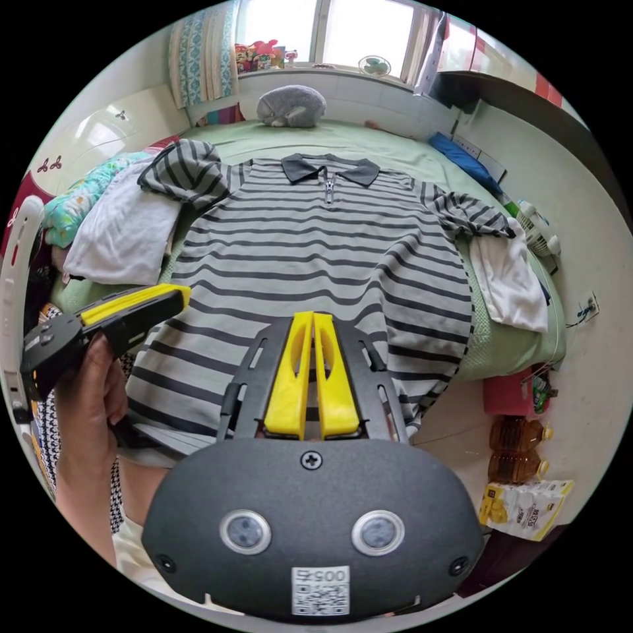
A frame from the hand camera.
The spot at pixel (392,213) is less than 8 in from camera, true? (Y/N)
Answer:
N.
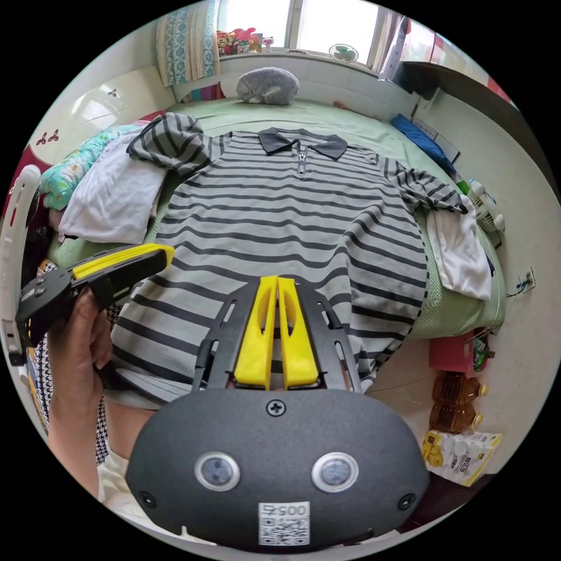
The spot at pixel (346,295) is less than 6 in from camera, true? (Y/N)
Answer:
N.
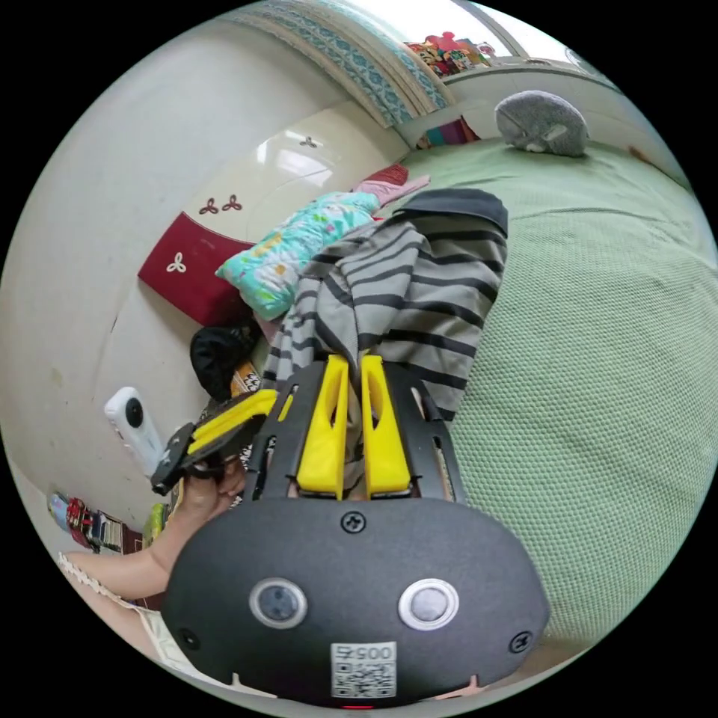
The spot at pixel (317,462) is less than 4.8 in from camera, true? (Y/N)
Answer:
Y.
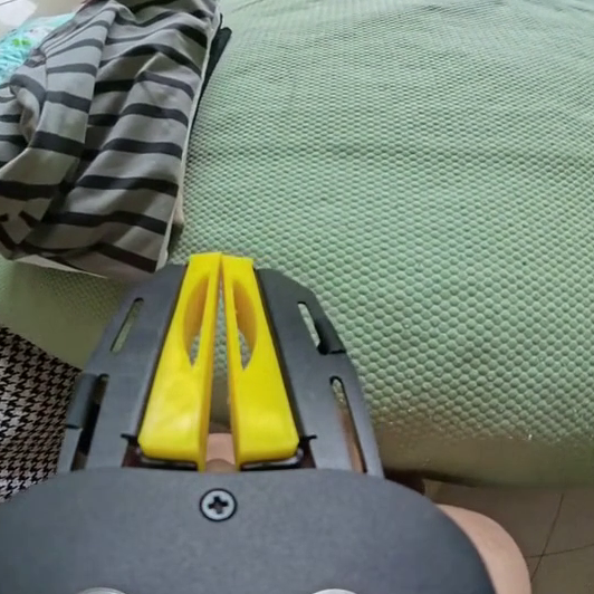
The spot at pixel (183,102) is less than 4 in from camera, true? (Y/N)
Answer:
N.
